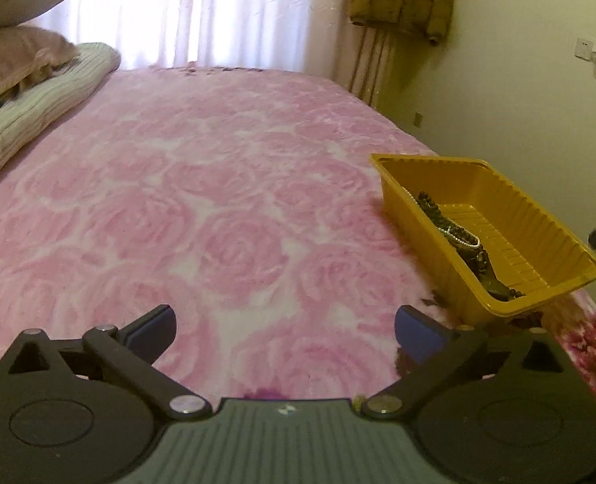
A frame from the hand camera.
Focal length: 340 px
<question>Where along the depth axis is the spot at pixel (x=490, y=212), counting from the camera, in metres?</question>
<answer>Approximately 0.410 metres.</answer>
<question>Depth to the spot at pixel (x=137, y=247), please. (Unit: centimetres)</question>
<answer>29.4 centimetres from the camera.</answer>
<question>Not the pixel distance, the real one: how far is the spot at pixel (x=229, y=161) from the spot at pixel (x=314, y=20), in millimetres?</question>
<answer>I get 1618 millimetres.</answer>
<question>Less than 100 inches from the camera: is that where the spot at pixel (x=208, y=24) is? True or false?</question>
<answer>True.</answer>
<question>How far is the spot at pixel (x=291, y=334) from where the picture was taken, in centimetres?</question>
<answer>It's about 24.5 centimetres away.</answer>
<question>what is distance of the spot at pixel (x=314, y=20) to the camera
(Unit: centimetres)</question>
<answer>Roughly 161.9 centimetres from the viewpoint.</answer>
